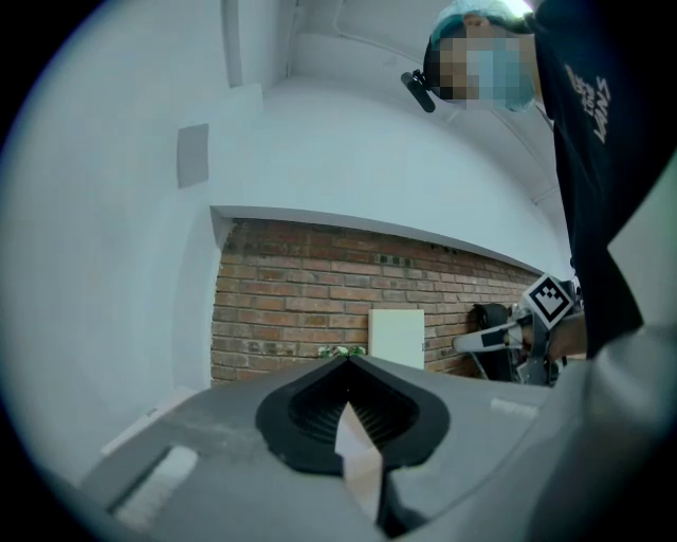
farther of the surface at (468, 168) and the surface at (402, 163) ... the surface at (468, 168)
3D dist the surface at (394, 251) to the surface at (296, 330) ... 568 mm
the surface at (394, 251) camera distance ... 756 mm
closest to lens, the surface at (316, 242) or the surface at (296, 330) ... the surface at (296, 330)
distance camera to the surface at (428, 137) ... 878 mm
